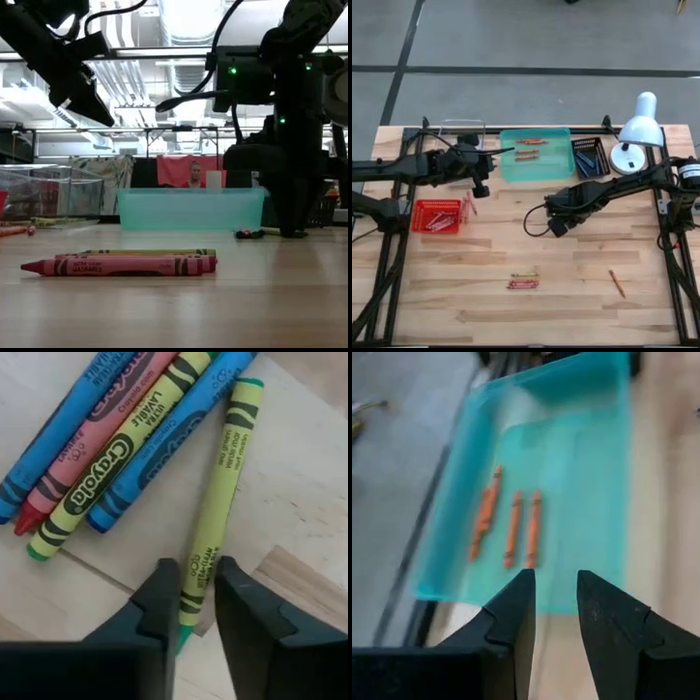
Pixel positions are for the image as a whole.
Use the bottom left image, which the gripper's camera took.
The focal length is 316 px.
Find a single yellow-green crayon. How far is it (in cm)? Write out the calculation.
Pixel: (218, 497)
Endpoints: (177, 654), (251, 377)
Span in pixels = √((251 − 177)² + (654 − 377)²) = 287 px
Actual span ≈ 9.4 cm
Depth = focal length × actual span / span in pixels = 316 × 9.4 / 287 = 10.3 cm
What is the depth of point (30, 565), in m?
0.107
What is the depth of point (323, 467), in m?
0.102
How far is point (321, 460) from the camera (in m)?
0.101
